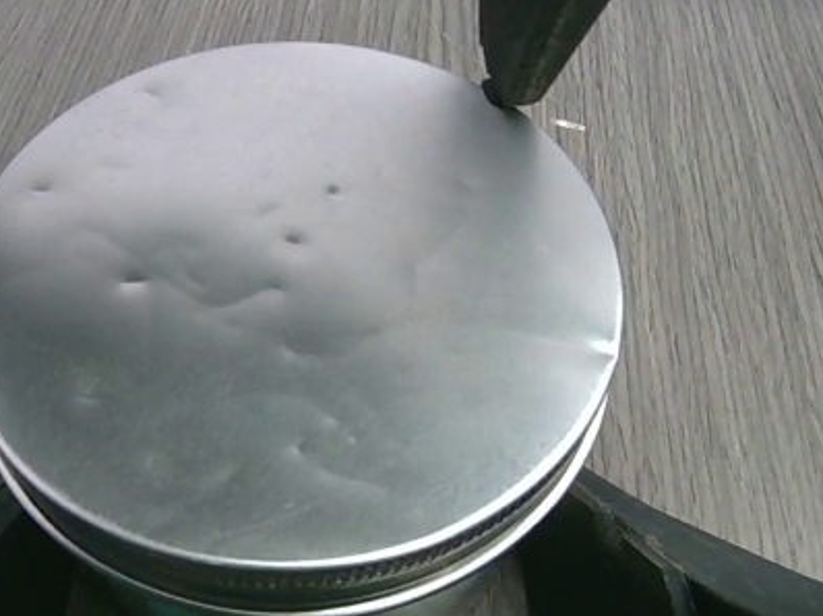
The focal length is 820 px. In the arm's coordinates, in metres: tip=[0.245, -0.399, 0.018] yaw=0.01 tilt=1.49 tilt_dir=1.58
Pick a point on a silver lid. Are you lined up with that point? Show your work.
Silver lid: pixel (288, 296)
Where the gripper would land, going straight down: (302, 461)
Gap right in the picture ≈ 0.003 m
Gap up in the picture ≈ -0.010 m, ignoring height (the point only appears above the landing spot because of the viewpoint)
Picture right, in the arm's axes = (cos(yaw), sin(yaw)) = (cos(0.01), sin(0.01)) = (1.000, 0.010)
Picture up, in the arm's axes = (-sin(yaw), cos(yaw)) = (-0.010, 1.000)
Move = gap right * picture right + gap up * picture up = 0.003 * (1.000, 0.010) + (-0.010) * (-0.010, 1.000) = (0.003, -0.010) m
Target = tip + move = (0.245, -0.399) + (0.003, -0.010) = (0.248, -0.409) m
Distance to move = sqrt(0.003^2 + (-0.010)^2) = 0.010 m
Lined up (within 0.02 m)? 0.010 < 0.02, so yes
